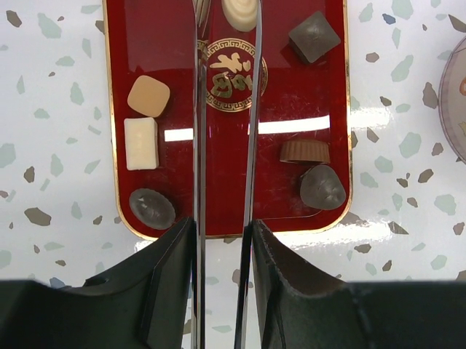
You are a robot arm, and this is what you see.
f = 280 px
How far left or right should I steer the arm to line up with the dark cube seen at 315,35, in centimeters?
right: 6.3 cm
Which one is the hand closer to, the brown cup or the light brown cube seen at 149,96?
the brown cup
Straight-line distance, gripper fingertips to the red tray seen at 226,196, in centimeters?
7.1 cm
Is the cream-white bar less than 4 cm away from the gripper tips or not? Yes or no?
no
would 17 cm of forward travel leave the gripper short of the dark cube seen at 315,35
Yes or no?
no
